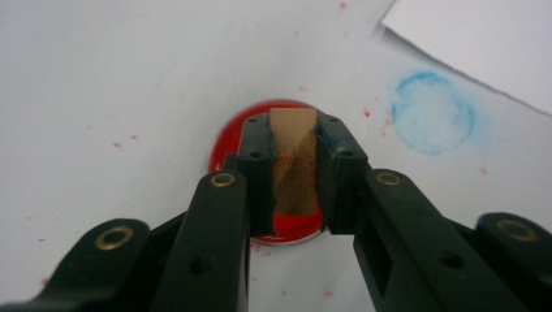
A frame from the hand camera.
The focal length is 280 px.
Q: Depth check: which is nearer the camera, the spot at column 33, row 293 or the small wooden block @ column 293, row 156?
A: The small wooden block @ column 293, row 156.
Q: Camera distance of the spot at column 57, row 139? [cm] Roughly is fine.
A: 18 cm.
Q: What's the depth of the spot at column 323, row 40 in this frame? [cm] Roughly is fine.
A: 17 cm.
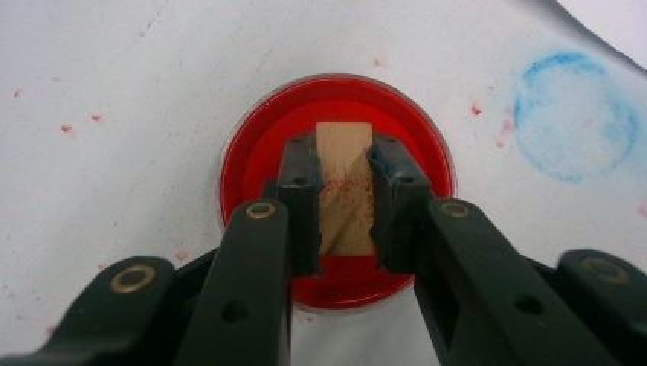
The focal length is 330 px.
Q: Depth check: which is nearer the camera, the small wooden block @ column 347, row 183 or the spot at column 620, row 127?
A: The small wooden block @ column 347, row 183.
Q: Camera distance of the spot at column 237, row 258? [cm] Roughly is fine.
A: 6 cm.
Q: What's the depth of the spot at column 428, row 69 in this frame? [cm] Roughly is fine.
A: 13 cm.
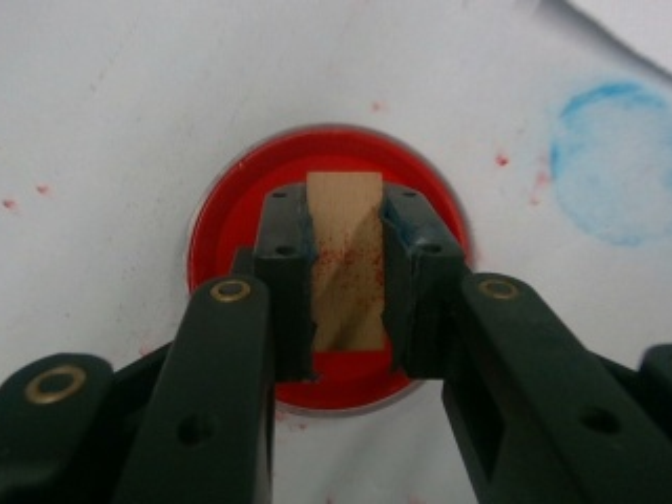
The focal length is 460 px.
Q: Depth check: which is nearer the camera, the spot at column 74, row 196 or the small wooden stamp block @ column 347, row 261?
A: The small wooden stamp block @ column 347, row 261.
Q: Camera distance of the spot at column 439, row 408? [cm] Roughly is fine.
A: 13 cm.
Q: What's the depth of the spot at column 465, row 433 in this frame? [cm] Roughly is fine.
A: 8 cm.
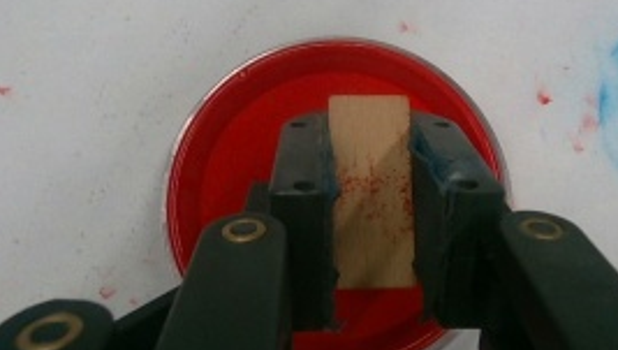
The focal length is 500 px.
Q: Depth check: which is nearer the camera, the spot at column 371, row 5 or the spot at column 177, row 188?
A: The spot at column 177, row 188.
Q: Camera distance of the spot at column 542, row 103? [cm] Roughly is fine.
A: 13 cm.
Q: What's the depth of the small wooden stamp block @ column 371, row 193 in this frame? [cm] Roughly is fine.
A: 10 cm.
